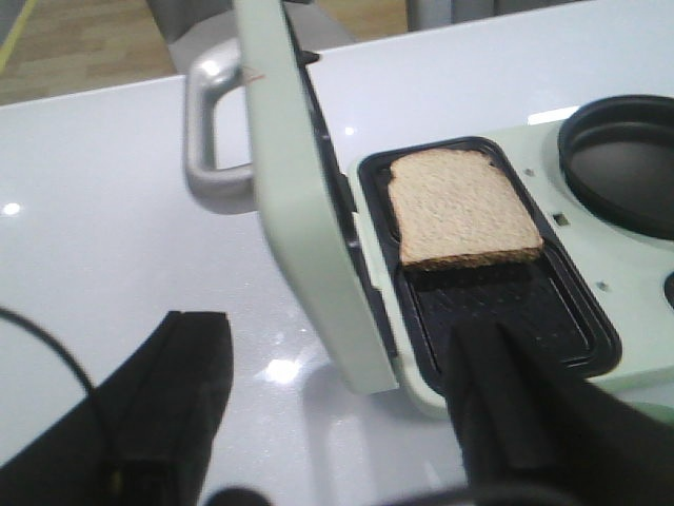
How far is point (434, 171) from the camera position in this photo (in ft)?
1.520

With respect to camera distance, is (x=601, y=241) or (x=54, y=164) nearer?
(x=601, y=241)

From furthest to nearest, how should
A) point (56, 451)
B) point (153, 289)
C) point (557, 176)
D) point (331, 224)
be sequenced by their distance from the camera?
1. point (153, 289)
2. point (557, 176)
3. point (331, 224)
4. point (56, 451)

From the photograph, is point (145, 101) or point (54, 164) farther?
point (145, 101)

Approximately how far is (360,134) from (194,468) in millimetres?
553

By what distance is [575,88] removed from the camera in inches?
25.12

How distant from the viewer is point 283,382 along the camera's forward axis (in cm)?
41.2

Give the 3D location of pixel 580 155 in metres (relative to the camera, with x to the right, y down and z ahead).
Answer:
(0.220, -0.067, 0.471)

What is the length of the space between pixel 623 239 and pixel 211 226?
37.6 centimetres

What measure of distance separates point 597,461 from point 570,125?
45.2 cm

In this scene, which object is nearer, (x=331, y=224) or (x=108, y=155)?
(x=331, y=224)

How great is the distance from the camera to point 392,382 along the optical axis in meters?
0.288

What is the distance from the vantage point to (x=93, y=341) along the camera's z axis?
45.4 cm

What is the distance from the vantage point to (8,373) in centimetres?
43.9

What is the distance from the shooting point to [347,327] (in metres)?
0.237

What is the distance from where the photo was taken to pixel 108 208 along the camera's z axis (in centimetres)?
56.6

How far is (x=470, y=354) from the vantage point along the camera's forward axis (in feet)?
0.325

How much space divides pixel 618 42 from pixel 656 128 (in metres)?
0.273

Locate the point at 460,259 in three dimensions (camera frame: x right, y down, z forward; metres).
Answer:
(0.093, 0.023, 0.391)

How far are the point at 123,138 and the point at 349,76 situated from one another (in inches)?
11.84

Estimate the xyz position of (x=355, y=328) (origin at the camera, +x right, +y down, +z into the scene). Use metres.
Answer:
(0.008, 0.046, 0.239)

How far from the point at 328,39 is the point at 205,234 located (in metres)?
0.986

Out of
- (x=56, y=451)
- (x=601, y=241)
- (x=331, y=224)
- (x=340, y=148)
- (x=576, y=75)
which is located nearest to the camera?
(x=56, y=451)
